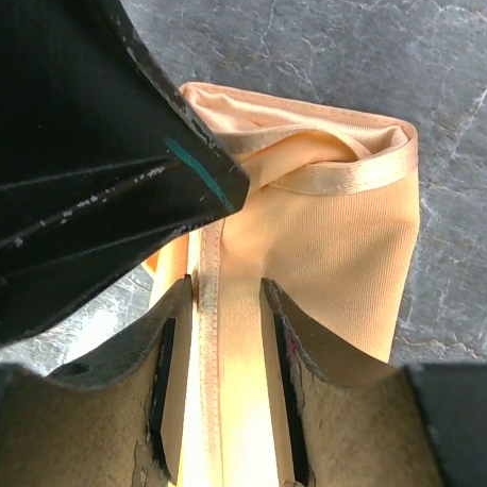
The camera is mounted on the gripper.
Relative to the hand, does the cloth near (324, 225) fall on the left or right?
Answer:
right
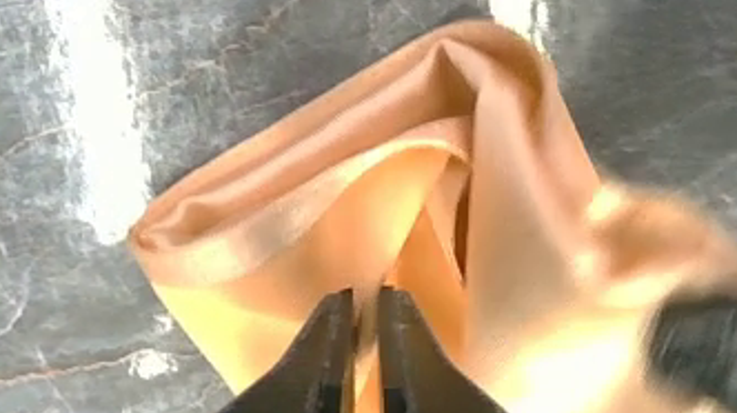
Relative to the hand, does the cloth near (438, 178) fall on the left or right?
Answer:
right
